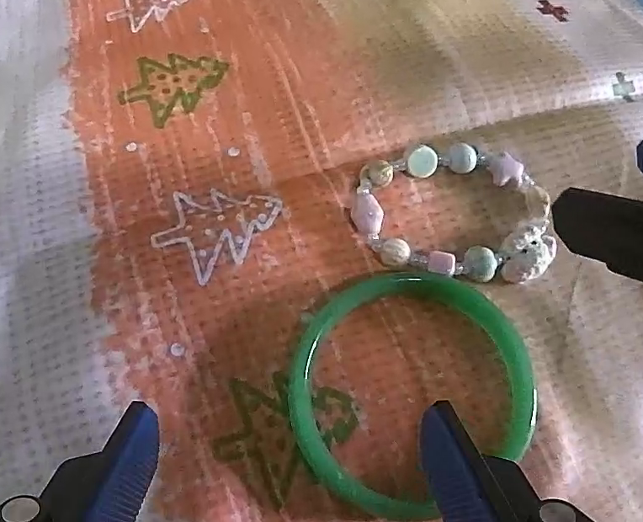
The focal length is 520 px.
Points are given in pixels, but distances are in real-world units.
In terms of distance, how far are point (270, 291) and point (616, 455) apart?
0.123 metres

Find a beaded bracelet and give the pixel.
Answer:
[457, 222]

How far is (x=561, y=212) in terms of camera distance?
0.126 metres

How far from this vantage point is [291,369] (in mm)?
140

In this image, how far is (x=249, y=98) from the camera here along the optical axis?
0.606 ft

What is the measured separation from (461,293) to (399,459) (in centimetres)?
5.3

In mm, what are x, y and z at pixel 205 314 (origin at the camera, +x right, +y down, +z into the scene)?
(-34, 16, 148)

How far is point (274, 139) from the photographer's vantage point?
177 mm

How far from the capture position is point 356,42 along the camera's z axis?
20.0 centimetres

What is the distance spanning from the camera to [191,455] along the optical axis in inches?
5.11

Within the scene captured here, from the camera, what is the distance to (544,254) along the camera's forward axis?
0.162 meters

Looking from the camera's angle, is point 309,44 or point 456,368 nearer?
point 456,368

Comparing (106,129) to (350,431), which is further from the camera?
(106,129)

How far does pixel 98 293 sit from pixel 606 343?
0.164 metres

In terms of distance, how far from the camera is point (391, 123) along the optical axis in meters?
0.182

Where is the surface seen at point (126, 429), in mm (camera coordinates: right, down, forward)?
(-42, 36, 101)

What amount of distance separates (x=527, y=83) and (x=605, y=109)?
3.8 cm

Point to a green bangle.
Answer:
[415,395]
